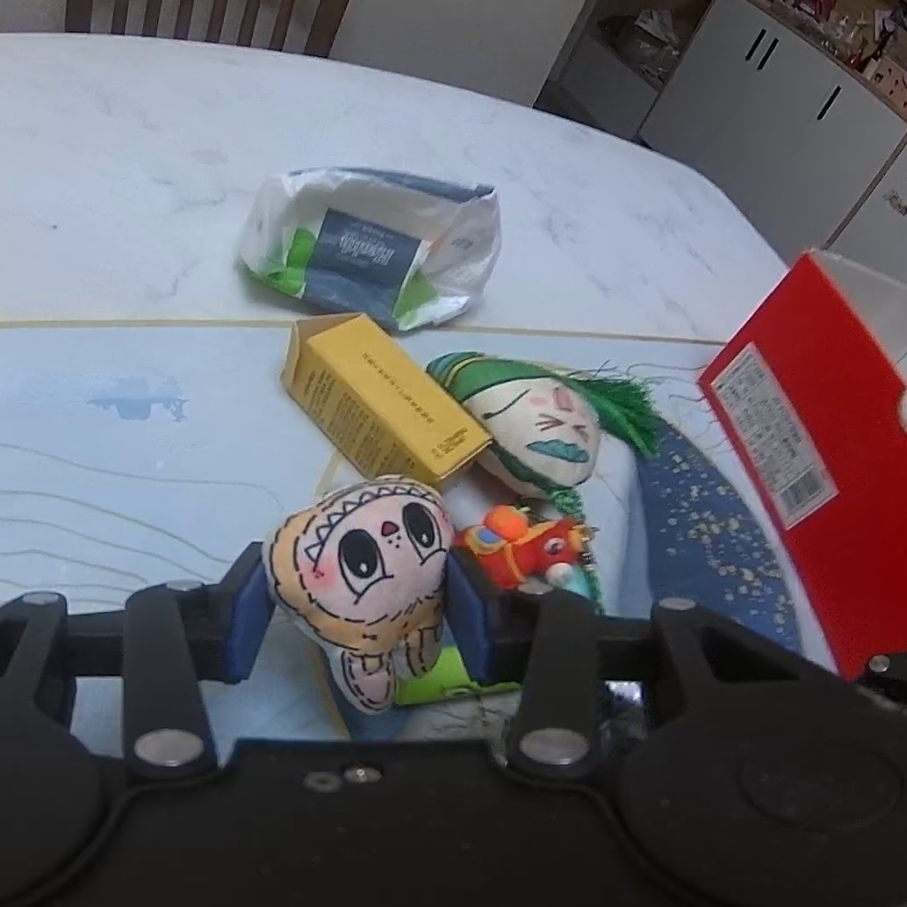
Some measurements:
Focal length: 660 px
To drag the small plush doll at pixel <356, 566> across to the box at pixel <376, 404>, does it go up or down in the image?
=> Up
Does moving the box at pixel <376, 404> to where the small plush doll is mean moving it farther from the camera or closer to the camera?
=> Closer
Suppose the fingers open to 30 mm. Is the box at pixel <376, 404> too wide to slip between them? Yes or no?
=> Yes
